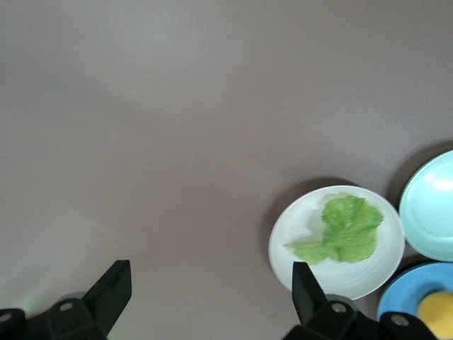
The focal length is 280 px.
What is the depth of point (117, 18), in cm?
41.7
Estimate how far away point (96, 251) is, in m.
0.529
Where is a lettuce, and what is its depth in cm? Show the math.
Location: (351, 219)
Edge pixels: (313, 264), (371, 206)
Size in pixels = √((371 - 313)² + (264 - 206)²) = 82 px
Physical size ≈ 14.4 cm
Depth = focal length × physical size / size in pixels = 280 × 14.4 / 82 = 49.2 cm
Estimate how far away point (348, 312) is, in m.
0.101
